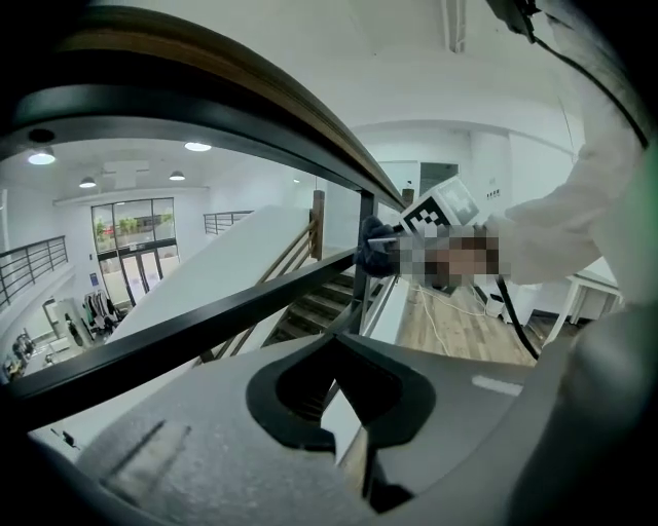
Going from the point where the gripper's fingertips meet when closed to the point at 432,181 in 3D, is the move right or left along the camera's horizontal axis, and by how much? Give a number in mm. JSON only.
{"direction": "right", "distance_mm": 2245}

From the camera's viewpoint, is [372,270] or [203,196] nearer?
[372,270]

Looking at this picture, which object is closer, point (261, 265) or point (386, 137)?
point (261, 265)

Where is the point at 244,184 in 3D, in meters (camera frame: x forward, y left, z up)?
(3.579, 2.337, 2.028)

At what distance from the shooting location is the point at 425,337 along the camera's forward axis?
1.083m

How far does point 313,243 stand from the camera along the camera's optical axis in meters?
2.512

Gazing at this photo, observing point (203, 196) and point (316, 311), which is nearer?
point (316, 311)

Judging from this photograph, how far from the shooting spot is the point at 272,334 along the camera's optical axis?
192.7 cm

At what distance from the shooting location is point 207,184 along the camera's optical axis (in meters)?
4.855

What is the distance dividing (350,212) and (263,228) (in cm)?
286.7

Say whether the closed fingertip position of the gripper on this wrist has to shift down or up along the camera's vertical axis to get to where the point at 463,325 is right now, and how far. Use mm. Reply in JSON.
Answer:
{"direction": "down", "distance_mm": 556}

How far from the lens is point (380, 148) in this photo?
10.328 feet

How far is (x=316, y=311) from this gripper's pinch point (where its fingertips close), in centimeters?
211.0

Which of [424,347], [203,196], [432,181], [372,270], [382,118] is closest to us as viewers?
[372,270]

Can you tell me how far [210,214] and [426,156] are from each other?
702.4 cm

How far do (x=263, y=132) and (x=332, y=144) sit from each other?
0.092 m

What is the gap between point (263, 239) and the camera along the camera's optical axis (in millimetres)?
1747

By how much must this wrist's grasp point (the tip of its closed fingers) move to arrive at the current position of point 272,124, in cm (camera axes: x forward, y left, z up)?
(1.0, 6.7, 18.8)

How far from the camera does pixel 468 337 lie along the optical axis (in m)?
0.996

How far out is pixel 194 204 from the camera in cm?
500.9

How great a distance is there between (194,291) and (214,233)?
17.173ft

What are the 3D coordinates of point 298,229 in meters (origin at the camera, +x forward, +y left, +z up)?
(2.204, 0.487, 0.450)

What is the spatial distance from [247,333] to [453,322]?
7.398 feet

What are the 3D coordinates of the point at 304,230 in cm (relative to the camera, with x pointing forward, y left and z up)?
(227.1, 40.8, 44.7)

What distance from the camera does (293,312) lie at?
6.812 ft

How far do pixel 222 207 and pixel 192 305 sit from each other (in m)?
4.712

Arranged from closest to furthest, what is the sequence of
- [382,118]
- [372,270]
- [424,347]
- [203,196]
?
[372,270] → [424,347] → [382,118] → [203,196]
